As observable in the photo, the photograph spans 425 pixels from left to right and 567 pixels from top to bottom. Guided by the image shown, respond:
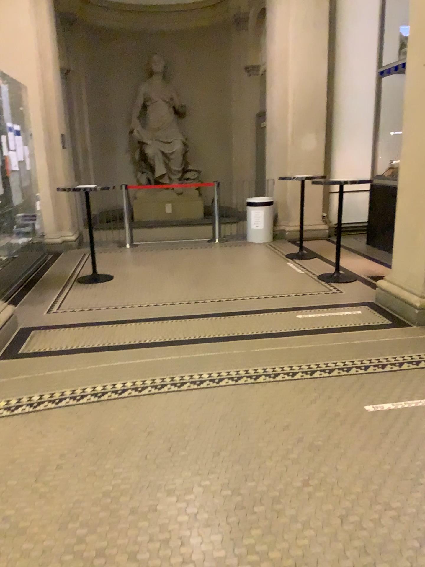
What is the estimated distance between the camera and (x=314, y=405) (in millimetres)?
2672

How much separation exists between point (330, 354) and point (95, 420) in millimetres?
1680

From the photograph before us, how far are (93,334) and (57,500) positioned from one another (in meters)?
1.95

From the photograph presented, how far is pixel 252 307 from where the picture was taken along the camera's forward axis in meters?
4.36

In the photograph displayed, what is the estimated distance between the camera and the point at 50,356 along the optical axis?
343cm

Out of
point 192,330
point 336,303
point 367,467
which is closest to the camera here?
point 367,467

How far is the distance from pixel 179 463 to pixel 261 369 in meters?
1.09

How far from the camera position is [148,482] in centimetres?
207

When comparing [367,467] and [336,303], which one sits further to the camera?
[336,303]

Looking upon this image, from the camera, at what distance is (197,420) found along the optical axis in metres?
2.54

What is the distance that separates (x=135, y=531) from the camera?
5.92 ft

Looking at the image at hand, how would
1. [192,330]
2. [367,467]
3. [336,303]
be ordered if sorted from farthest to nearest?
[336,303], [192,330], [367,467]

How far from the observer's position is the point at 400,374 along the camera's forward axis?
3.01m

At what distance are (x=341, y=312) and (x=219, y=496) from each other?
253 centimetres

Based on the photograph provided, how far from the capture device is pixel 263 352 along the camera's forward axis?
11.2 feet

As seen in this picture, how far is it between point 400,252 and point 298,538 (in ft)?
9.59

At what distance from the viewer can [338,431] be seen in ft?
7.92

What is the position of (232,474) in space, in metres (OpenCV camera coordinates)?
(0.09, 0.89, 2.12)

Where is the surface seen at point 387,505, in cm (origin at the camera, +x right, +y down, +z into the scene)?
(71, 92, 191)

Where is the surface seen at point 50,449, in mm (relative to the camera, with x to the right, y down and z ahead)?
(-800, 857, 2338)

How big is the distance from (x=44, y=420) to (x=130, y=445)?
0.57 m
